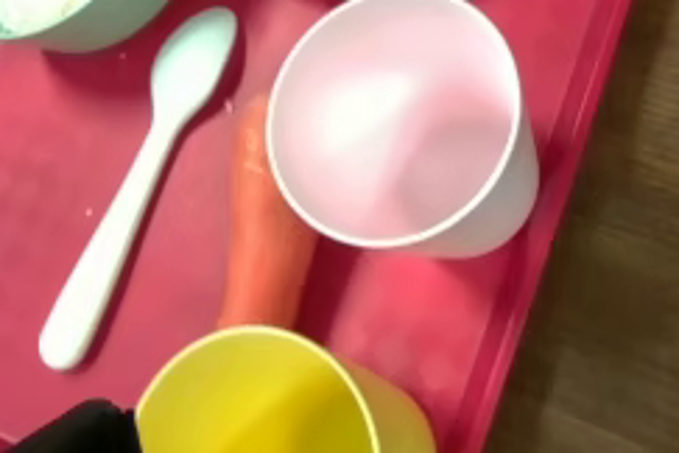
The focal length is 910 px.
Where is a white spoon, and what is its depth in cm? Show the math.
Location: (194, 51)
Edge pixels: (45, 361), (215, 9)
Size in the image = √((215 - 45)² + (361 - 9)²) = 391 px
Actual size ≈ 15.5 cm
Depth = focal length × actual size / size in the image = 910 × 15.5 / 391 = 36.1 cm
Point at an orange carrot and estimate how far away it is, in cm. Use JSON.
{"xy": [269, 233], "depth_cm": 31.5}
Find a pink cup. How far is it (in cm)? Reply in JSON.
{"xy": [398, 132], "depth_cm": 32.8}
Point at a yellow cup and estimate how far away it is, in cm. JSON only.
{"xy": [286, 443], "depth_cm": 30.0}
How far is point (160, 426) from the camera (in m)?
0.251
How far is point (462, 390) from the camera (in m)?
0.309
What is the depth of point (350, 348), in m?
0.326
